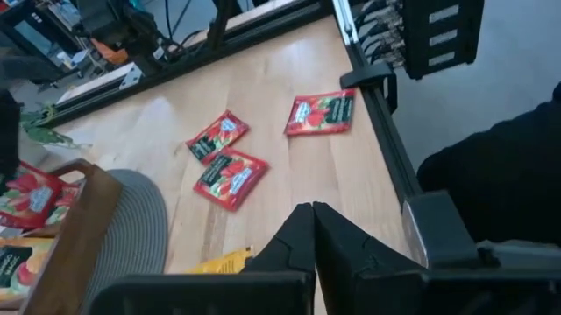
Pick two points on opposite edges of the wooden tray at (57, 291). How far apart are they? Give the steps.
Physical size: about 7.4 cm
Opposite edges: (33, 231), (97, 254)
Apparent size = sqrt((97 - 33)^2 + (254 - 231)^2) = 68 px
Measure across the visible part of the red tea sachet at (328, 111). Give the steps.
Physical size: about 7.3 cm
Opposite edges: (290, 115), (352, 110)
Apparent size = sqrt((352 - 290)^2 + (115 - 110)^2) = 62 px
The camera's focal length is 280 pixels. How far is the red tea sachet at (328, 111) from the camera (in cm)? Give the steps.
Distance = focal length * physical size / apparent size = 280 * 7.3 / 62 = 33.0 cm
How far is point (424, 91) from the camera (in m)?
1.356
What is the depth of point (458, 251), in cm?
14.2
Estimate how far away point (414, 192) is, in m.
0.225
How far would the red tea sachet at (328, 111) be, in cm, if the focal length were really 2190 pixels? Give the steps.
Distance = focal length * physical size / apparent size = 2190 * 7.3 / 62 = 257.9 cm
